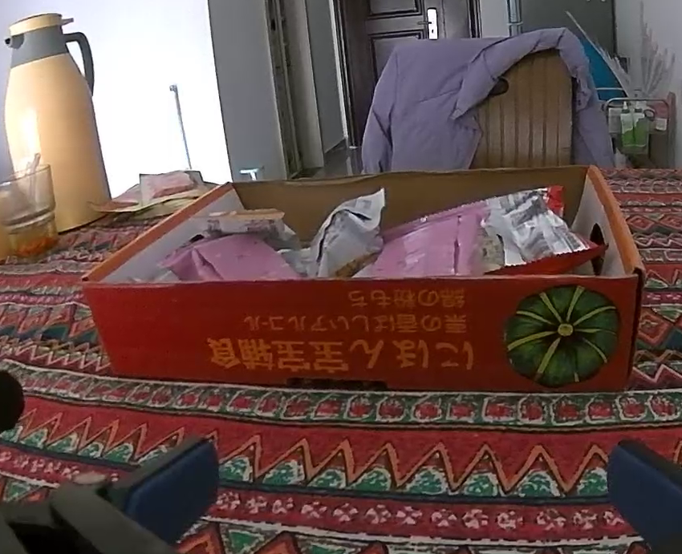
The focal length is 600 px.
how far apart the surface at [166, 16] and the surface at [54, 262]
[cm] Digits only.
=> 251.2
Is the surface at [177, 374] nearer the camera than the surface at [265, 39], or is it the reverse?
=> surface at [177, 374]
depth from camera for the surface at [582, 66]
[cm] Digits only.
=> 113.2
